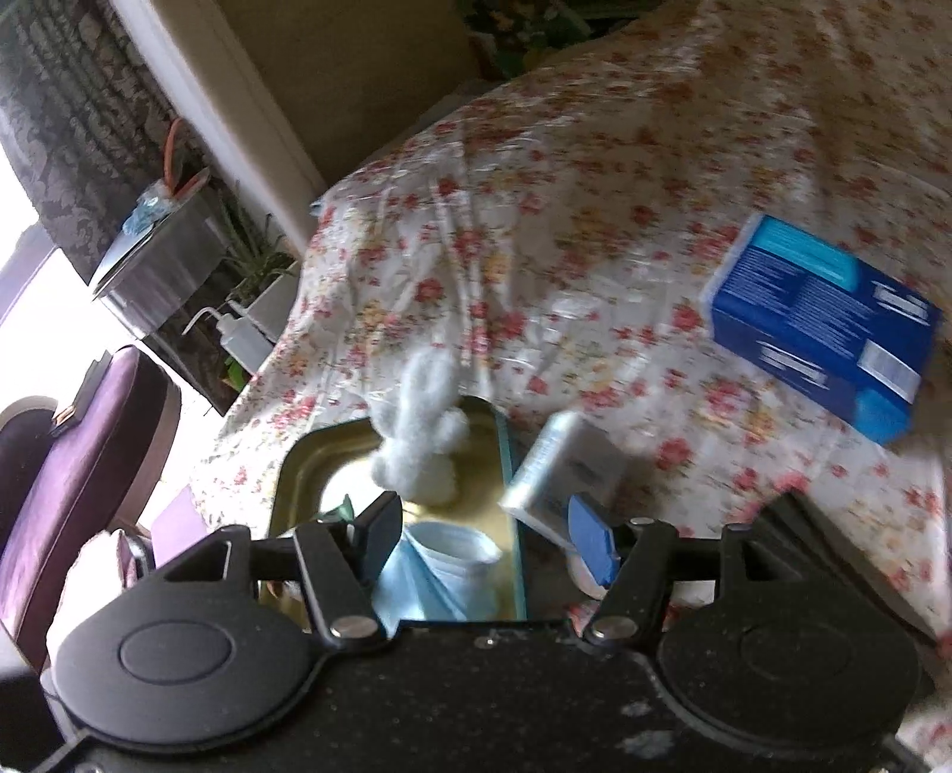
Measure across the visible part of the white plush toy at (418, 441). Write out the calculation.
Actual size ~ 10.9 cm
Edge pixels: (418, 503), (420, 350)
Apparent size = sqrt((420 - 418)**2 + (503 - 350)**2) = 153 px
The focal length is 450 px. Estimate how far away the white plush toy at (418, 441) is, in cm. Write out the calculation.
Distance = focal length * actual size / apparent size = 450 * 10.9 / 153 = 32.1 cm
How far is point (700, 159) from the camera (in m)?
0.39
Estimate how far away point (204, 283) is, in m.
0.76
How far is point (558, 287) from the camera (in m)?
0.37
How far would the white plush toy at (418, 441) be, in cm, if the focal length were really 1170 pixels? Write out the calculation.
Distance = focal length * actual size / apparent size = 1170 * 10.9 / 153 = 83.4 cm
